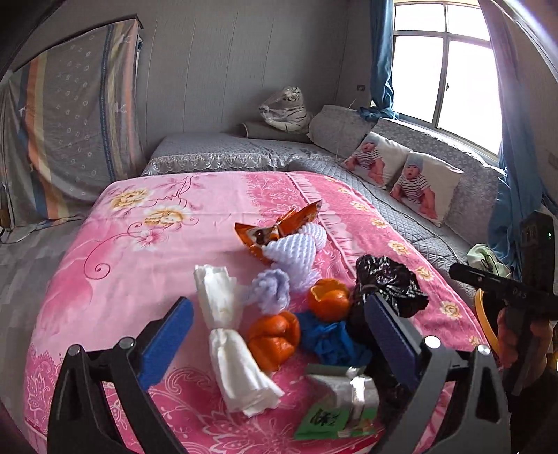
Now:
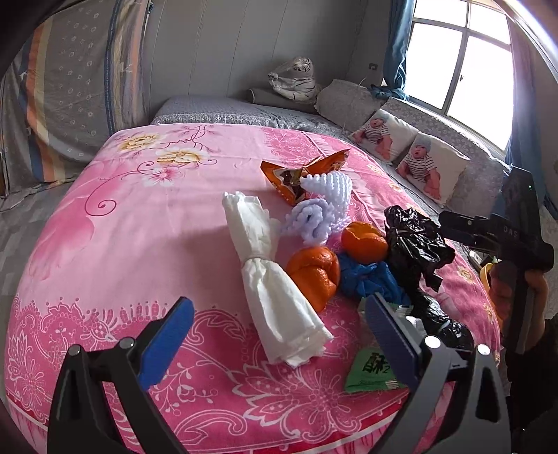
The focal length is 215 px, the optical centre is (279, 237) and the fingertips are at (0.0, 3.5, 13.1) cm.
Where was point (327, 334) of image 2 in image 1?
[277, 392]
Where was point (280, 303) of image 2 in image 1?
[234, 368]
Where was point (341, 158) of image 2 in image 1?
[314, 209]
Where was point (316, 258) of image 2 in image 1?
[268, 329]
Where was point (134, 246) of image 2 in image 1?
[125, 310]
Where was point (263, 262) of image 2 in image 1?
[224, 331]
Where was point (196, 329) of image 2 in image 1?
[175, 382]
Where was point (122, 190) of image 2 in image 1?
[114, 253]
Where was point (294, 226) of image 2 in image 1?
[252, 299]
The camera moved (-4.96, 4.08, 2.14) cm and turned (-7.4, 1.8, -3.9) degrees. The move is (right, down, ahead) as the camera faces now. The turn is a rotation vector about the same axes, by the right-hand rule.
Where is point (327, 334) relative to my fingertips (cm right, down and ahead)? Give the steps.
Same point in image 1: (277, 392)
Lens distortion: too large to triangulate
Depth by eye ≈ 14.1 cm
Right of the camera ≈ 3.5 cm
Down from the camera ≈ 6.9 cm
Offset = (right, down, depth) - fingertips = (3.5, 6.9, 14.1) - (0.0, 3.5, 13.1) = (3.5, 3.4, 1.0) cm
Between the fingers? no
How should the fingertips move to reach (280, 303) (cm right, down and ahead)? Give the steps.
Same point in image 1: (234, 368)
Lens distortion: too large to triangulate
Depth by eye ≈ 14.3 cm
Right of the camera = (x - centre x) · depth / focal length = (280 - 279) · 14.3 / 215 = 0.1 cm
Down from the camera = (y - centre y) · depth / focal length = (303 - 237) · 14.3 / 215 = 4.4 cm
Offset = (right, down, depth) - fingertips = (0.1, 4.4, 14.3) - (0.0, 3.5, 13.1) = (0.1, 0.9, 1.2) cm
Between the fingers? maybe
